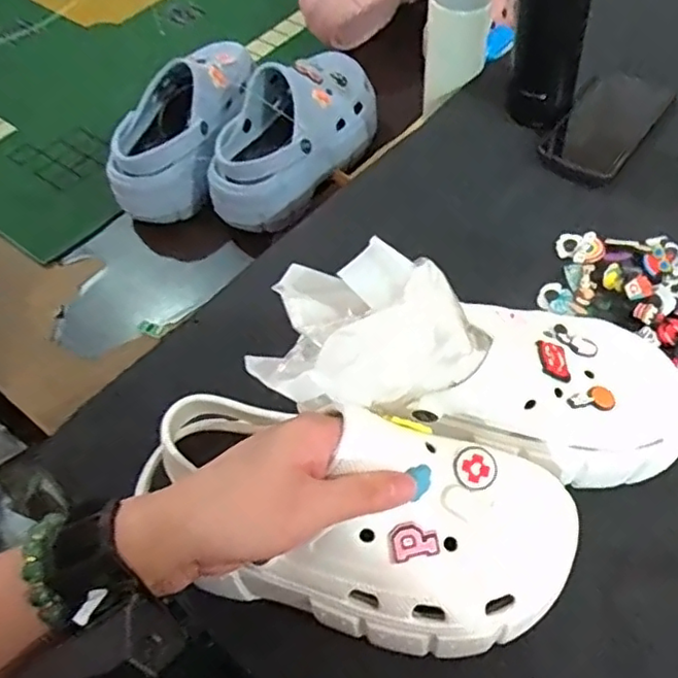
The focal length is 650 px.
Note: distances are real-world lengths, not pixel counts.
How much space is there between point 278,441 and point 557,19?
1.475 feet

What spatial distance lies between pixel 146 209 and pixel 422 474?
1.683 feet

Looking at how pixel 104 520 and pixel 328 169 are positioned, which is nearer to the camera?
pixel 104 520

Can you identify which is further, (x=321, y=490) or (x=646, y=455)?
(x=646, y=455)

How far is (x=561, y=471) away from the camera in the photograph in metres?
0.39

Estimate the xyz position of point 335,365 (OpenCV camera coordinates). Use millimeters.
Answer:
(-1, 13, 327)

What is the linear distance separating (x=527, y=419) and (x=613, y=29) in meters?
0.74

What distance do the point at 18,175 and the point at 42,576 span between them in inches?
24.01

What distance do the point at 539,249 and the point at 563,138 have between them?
0.575 ft

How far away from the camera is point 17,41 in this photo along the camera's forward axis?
1.02 m

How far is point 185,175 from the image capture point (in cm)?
70.6

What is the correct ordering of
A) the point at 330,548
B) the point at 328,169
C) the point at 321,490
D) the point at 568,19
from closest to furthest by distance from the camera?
1. the point at 321,490
2. the point at 330,548
3. the point at 568,19
4. the point at 328,169

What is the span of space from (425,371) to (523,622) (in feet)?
0.48

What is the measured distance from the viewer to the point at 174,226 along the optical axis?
29.75 inches

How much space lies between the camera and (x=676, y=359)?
44.3 cm

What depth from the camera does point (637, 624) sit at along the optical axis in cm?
35.7

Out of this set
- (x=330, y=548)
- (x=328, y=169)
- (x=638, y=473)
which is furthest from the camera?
(x=328, y=169)

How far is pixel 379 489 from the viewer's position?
1.041 feet

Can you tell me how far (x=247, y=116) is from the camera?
72.9 cm

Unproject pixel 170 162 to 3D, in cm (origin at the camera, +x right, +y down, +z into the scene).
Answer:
(-17.0, -18.2, 69.2)

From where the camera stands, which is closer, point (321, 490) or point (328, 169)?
point (321, 490)

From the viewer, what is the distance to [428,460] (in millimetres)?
345

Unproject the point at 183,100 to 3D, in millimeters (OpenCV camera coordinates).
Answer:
(-163, -256, 719)
